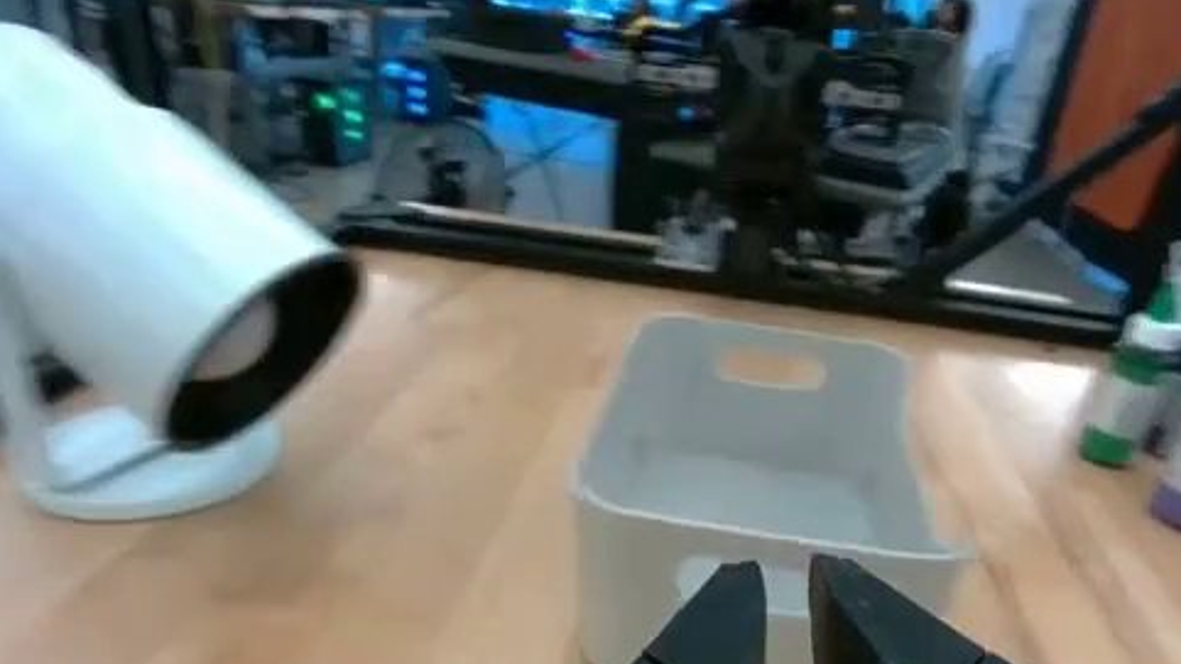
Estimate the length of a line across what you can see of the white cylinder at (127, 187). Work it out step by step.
Real size ≈ 9.6 cm
Edges: (27, 307), (183, 121)
Size in the image = √((183 - 27)² + (307 - 121)²) = 243 px
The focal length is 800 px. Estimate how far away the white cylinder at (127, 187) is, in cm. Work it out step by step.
Distance from the camera = focal length · real size / size in the image = 800 · 9.6 / 243 = 31.6 cm
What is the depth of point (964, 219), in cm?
81.2
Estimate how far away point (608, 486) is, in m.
0.356
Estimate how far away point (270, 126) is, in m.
3.791
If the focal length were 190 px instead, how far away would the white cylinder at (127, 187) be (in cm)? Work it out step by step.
Distance from the camera = focal length · real size / size in the image = 190 · 9.6 / 243 = 7.5 cm
